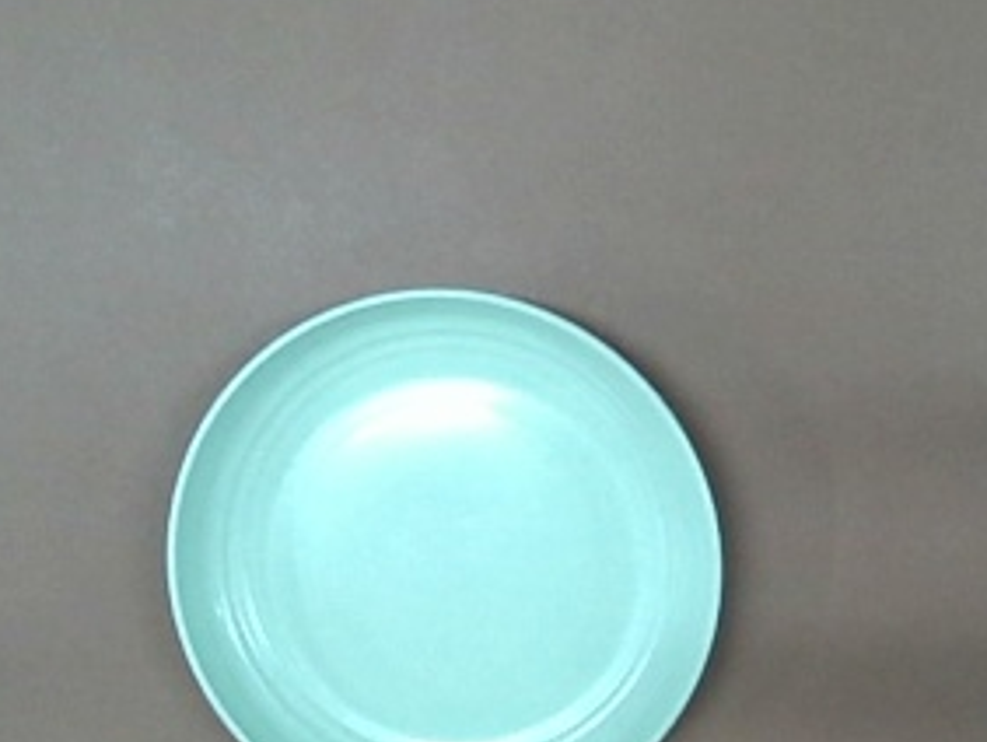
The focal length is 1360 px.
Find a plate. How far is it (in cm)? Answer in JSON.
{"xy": [446, 533], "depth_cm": 50.5}
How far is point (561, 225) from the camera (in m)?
0.488
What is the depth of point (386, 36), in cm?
47.8
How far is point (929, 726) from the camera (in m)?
0.517
